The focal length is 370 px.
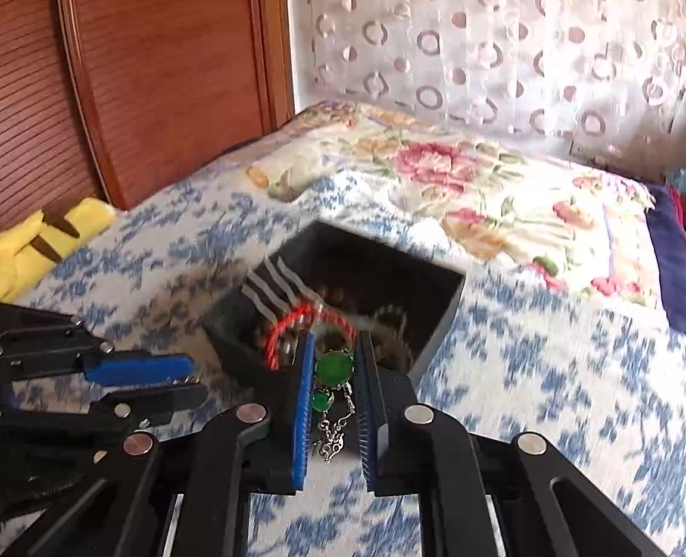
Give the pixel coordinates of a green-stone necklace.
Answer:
[334,366]

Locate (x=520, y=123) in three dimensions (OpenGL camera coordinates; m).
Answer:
(0.972, 0.824, -1.700)

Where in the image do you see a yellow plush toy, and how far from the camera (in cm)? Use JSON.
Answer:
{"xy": [33, 250], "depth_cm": 49.7}

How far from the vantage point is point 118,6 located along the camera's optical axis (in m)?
0.596

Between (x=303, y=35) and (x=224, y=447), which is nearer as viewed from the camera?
(x=224, y=447)

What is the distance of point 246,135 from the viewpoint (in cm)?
124.8

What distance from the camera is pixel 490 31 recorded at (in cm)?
144.6

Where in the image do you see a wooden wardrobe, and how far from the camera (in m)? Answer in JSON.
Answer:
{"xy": [98, 30], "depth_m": 0.587}

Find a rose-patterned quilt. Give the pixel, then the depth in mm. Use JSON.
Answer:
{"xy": [485, 191], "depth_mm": 973}

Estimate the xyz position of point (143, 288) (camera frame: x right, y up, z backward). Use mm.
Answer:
(-192, -12, -318)

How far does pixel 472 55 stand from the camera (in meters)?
1.579

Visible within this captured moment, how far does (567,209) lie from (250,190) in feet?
2.880

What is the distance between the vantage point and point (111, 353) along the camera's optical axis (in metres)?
0.158

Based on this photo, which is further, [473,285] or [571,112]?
[571,112]

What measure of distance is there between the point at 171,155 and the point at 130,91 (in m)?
0.252

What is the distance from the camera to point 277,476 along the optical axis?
68 mm

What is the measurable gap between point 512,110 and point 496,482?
81.18 inches

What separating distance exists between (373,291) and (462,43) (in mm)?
1869

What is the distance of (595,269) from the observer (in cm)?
71.3

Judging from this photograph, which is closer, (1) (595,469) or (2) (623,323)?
(1) (595,469)

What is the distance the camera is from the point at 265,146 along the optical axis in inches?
42.68

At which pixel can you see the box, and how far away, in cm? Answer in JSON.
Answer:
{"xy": [432, 304], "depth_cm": 26.2}
